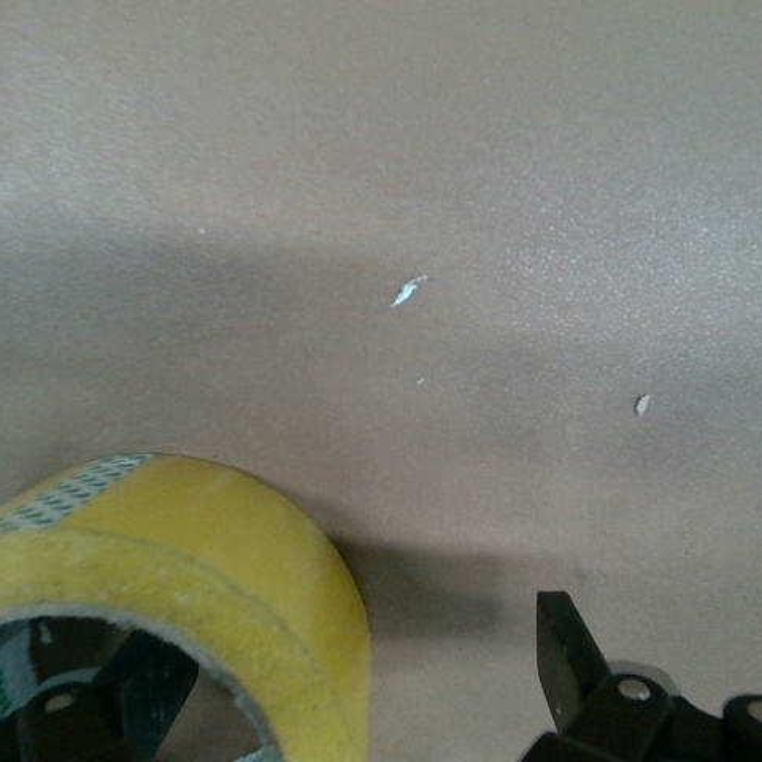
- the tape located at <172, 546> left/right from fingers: left by 3 cm
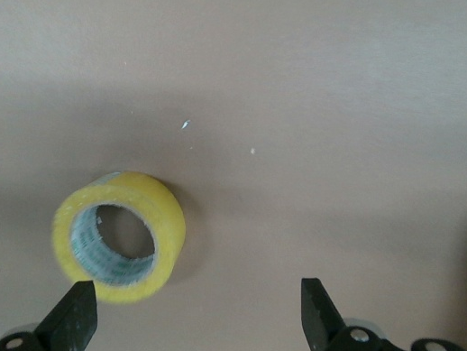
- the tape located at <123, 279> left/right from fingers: left by 8 cm
